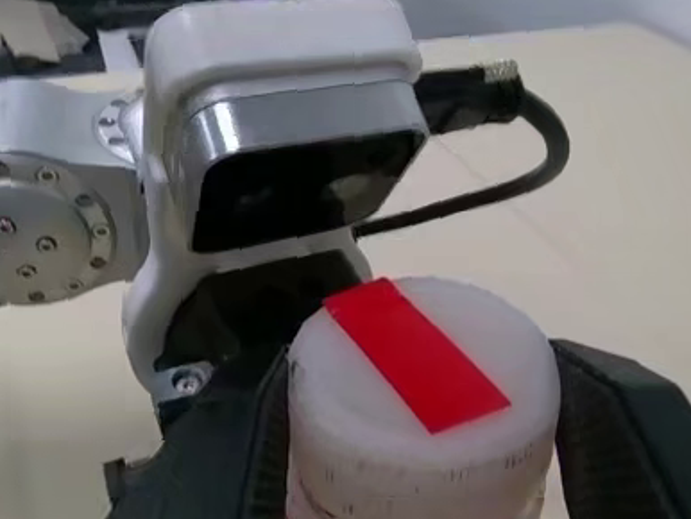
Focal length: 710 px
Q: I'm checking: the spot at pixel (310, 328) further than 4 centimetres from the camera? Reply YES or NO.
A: YES
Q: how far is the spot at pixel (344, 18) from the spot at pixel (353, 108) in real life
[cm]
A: 1.7 centimetres or so.
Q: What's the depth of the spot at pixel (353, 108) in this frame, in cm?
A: Maybe 12.4 centimetres.
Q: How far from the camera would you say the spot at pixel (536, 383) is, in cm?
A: I'd say 9.1 centimetres.
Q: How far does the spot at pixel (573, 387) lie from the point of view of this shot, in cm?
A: It's about 9.3 centimetres away.
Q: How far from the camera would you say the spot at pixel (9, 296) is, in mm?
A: Roughly 223 millimetres from the viewpoint.
